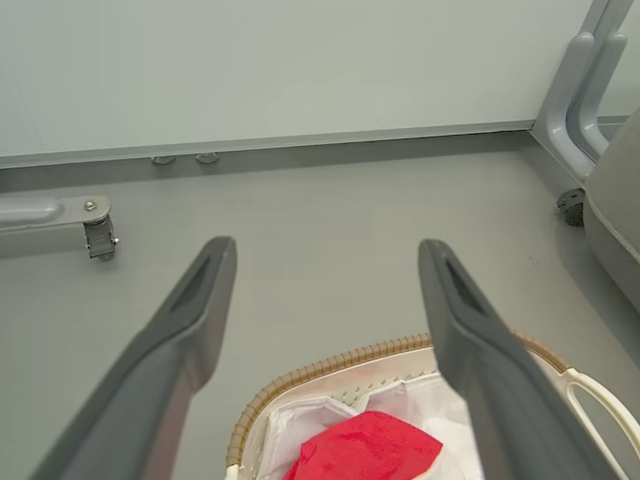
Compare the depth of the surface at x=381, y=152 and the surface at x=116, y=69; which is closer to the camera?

the surface at x=116, y=69

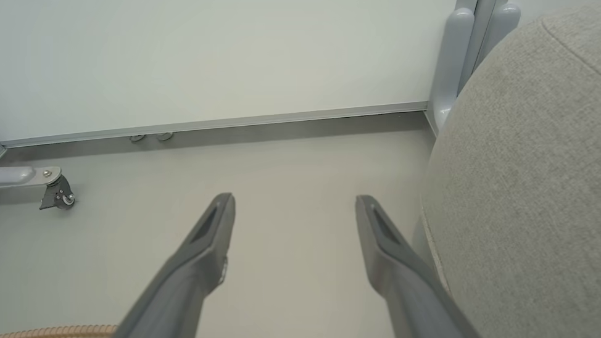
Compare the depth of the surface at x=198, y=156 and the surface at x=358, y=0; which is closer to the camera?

the surface at x=358, y=0

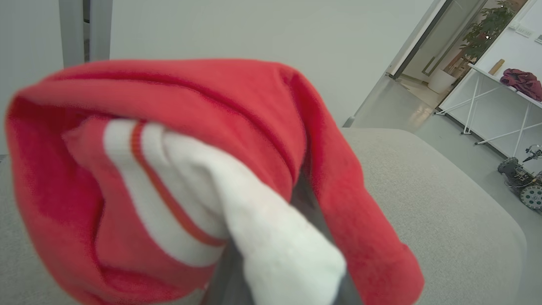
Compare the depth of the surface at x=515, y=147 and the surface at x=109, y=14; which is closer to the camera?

the surface at x=109, y=14

